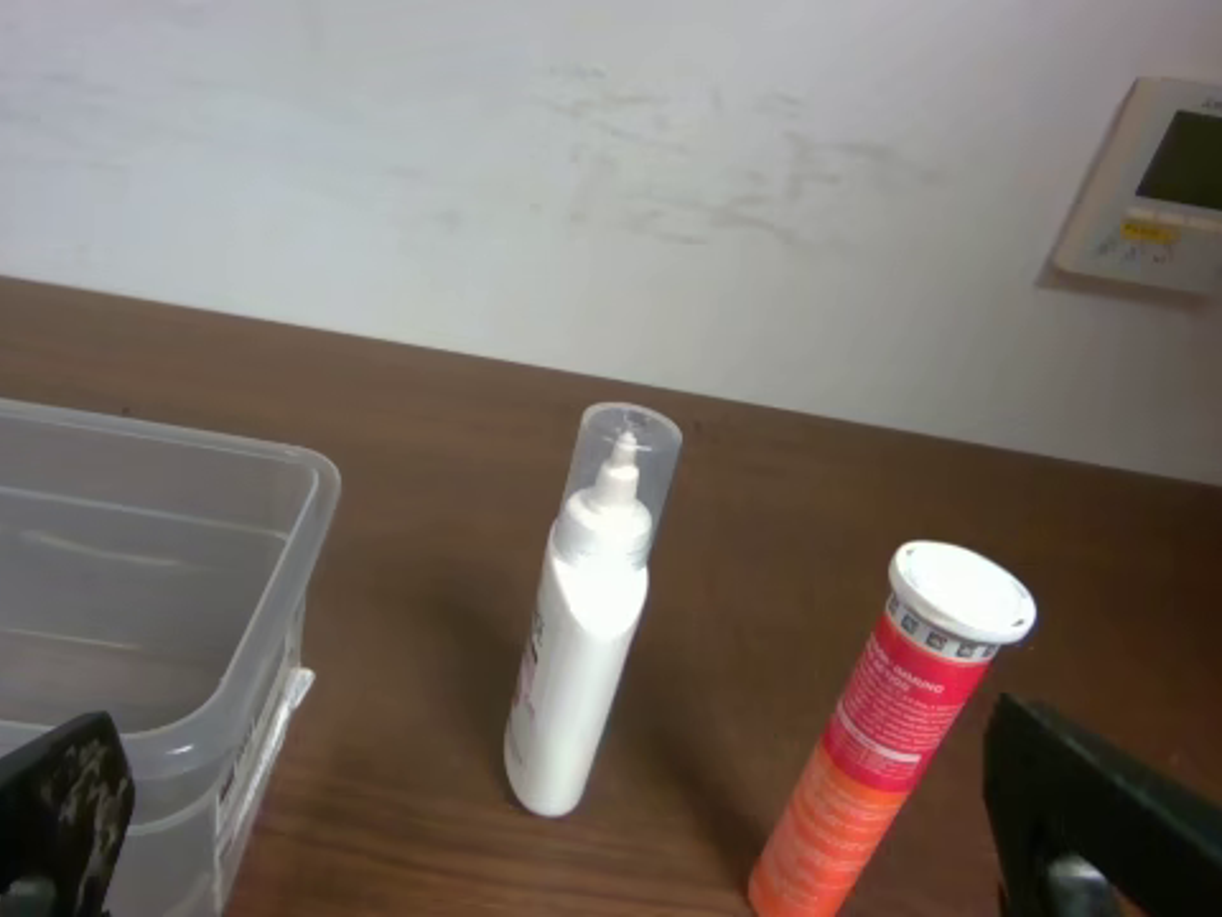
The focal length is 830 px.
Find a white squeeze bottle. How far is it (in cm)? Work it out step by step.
Position in the image: (594, 571)
Edges: (537, 598), (637, 621)
Apparent size = √((637 − 537)² + (621 − 598)²) = 103 px
True size ≈ 3.0 cm
Depth = focal length × true size / apparent size = 830 × 3.0 / 103 = 24.2 cm
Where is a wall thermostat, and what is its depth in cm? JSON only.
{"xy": [1205, 189], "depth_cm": 51.8}
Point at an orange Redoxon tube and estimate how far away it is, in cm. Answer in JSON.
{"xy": [963, 612], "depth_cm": 19.4}
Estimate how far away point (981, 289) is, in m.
0.57
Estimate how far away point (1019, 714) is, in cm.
8.3
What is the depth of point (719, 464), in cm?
53.1
